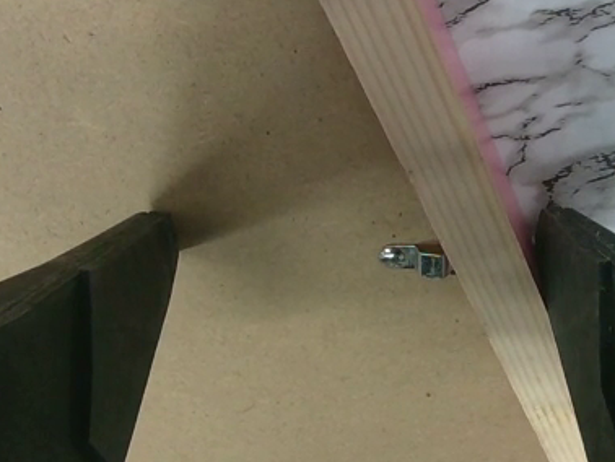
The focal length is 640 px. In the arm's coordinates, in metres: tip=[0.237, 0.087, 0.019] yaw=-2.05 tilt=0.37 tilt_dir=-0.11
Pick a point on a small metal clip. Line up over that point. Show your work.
Small metal clip: pixel (425, 259)
Where the gripper would land: (357, 215)
Offset right in the picture ≈ 0.016 m
Offset up in the picture ≈ -0.012 m
Picture right, in the arm's axes = (cos(yaw), sin(yaw)) = (cos(-2.05), sin(-2.05)) = (-0.461, -0.887)
Picture up, in the arm's axes = (-sin(yaw), cos(yaw)) = (0.887, -0.461)
Move = offset right × picture right + offset up × picture up = 0.016 × (-0.461, -0.887) + (-0.012) × (0.887, -0.461) = (-0.018, -0.009) m
Target = tip + move = (0.237, 0.087) + (-0.018, -0.009) = (0.219, 0.078) m
Length of the move = √((-0.018)² + (-0.009)²) = 0.02012 m
Lined up before the move (within 0.02 m)? 0.02012 ≥ 0.02, so no
